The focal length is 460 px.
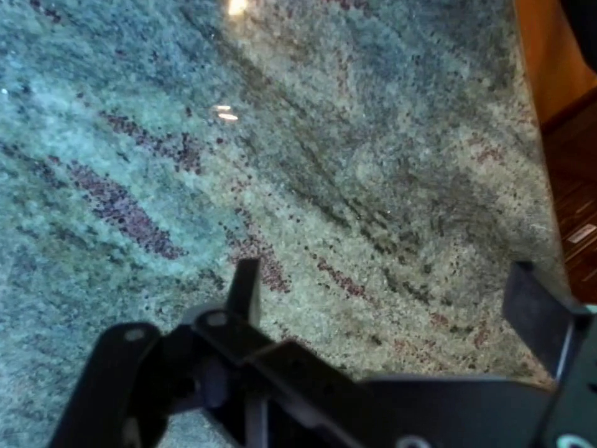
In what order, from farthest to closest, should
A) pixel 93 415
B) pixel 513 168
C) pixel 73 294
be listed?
pixel 513 168 → pixel 73 294 → pixel 93 415

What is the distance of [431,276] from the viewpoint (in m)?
0.382

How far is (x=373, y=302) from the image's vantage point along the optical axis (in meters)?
0.368

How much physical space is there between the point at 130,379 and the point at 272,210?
219mm

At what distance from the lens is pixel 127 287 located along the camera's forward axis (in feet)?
0.936

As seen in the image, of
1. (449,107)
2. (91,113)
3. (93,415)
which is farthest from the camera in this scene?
(449,107)

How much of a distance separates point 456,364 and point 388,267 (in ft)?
0.483

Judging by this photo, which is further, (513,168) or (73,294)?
(513,168)

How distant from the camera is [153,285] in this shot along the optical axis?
0.958 feet

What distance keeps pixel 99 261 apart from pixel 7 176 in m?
0.068

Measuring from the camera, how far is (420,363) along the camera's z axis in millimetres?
415

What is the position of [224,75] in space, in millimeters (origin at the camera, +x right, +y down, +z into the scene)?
(-43, -86, 265)

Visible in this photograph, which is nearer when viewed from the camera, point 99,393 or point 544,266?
point 99,393

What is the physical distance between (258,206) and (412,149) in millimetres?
121

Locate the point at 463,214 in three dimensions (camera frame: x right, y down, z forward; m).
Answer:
(0.135, -0.007, 0.373)

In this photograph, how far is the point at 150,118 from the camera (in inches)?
10.15

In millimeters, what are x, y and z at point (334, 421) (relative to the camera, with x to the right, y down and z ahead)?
(6, 32, 74)

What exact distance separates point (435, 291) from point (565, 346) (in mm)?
270

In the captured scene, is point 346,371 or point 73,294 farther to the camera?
point 346,371

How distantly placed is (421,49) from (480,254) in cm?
18.5

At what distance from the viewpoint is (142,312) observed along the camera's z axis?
11.61 inches

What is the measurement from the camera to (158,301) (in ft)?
0.974

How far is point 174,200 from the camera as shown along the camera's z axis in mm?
278
